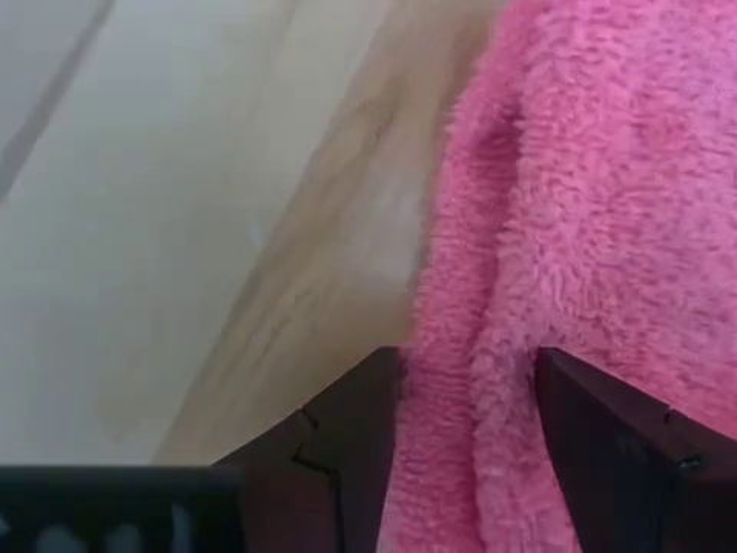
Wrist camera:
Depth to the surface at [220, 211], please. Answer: 0.102 metres
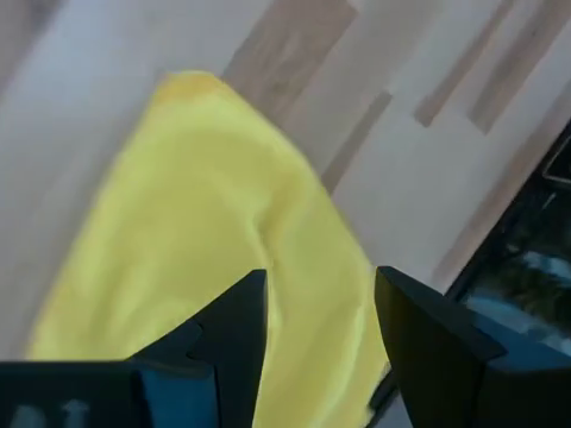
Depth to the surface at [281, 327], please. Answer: 0.263 metres
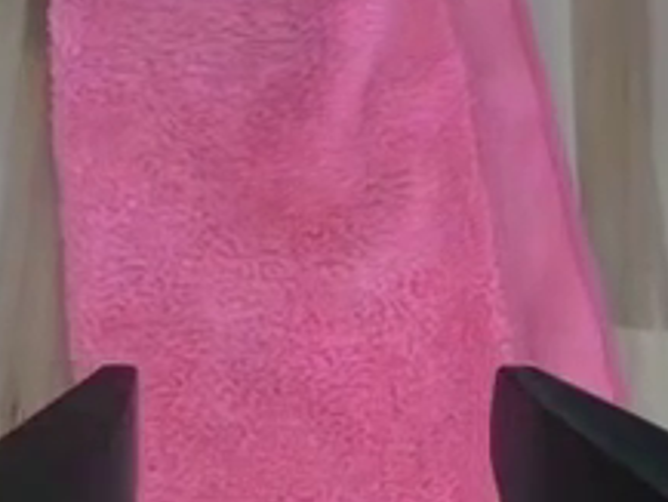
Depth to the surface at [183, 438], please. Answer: 0.265 metres
